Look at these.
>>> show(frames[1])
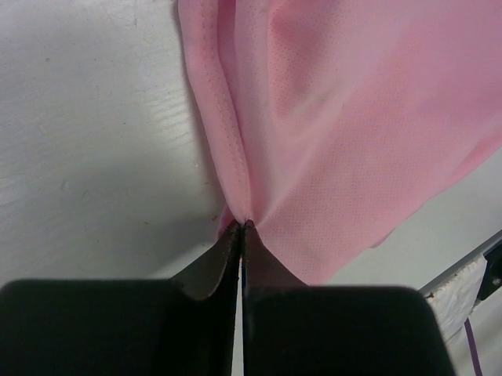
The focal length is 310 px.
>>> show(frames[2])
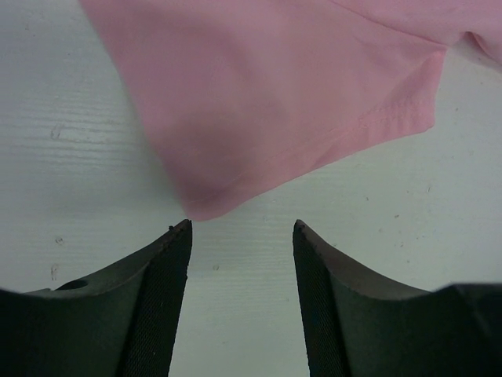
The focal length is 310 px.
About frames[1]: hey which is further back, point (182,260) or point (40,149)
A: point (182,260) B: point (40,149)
A
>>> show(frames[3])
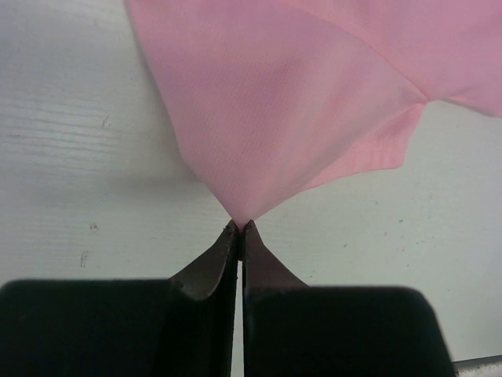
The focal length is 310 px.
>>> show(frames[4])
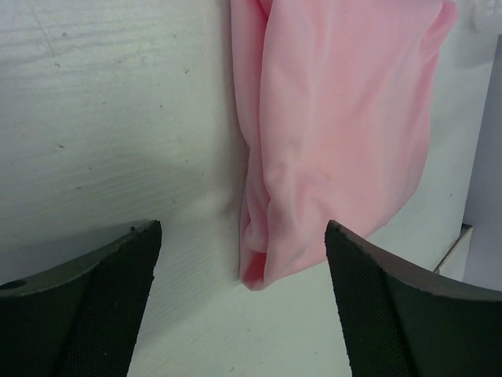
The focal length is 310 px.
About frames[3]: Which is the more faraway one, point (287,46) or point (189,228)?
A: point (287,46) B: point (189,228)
B
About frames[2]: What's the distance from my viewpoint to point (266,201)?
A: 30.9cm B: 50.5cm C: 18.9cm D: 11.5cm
C
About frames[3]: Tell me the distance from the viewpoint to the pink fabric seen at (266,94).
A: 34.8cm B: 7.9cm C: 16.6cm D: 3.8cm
C
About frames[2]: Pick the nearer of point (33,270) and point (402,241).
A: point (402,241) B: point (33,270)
B
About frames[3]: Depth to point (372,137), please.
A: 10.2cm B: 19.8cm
B
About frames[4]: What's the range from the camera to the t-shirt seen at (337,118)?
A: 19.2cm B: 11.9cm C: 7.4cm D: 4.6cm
A
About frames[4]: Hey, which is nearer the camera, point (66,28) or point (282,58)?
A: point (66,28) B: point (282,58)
A
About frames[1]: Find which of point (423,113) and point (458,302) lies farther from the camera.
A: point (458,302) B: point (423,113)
A
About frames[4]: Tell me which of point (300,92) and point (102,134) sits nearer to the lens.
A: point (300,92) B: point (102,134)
B
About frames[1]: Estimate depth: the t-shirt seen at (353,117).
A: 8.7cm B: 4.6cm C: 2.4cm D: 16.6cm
D
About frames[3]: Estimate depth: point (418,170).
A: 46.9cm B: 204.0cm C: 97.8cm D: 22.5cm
D
